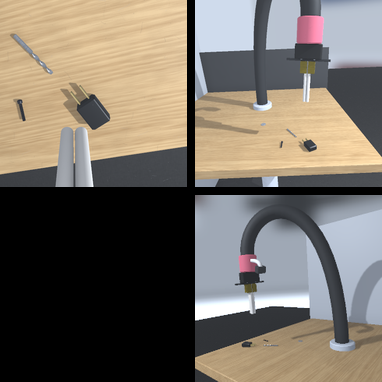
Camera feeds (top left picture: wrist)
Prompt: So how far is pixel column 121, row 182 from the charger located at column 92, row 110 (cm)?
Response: about 90.7 centimeters

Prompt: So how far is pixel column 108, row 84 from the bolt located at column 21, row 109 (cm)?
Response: about 10.9 centimeters

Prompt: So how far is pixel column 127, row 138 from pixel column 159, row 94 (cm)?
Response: about 6.7 centimeters

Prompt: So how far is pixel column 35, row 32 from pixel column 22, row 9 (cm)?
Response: about 2.8 centimeters

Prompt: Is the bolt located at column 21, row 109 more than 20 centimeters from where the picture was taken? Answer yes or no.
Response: yes

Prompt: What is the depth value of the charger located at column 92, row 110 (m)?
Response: about 0.294 meters

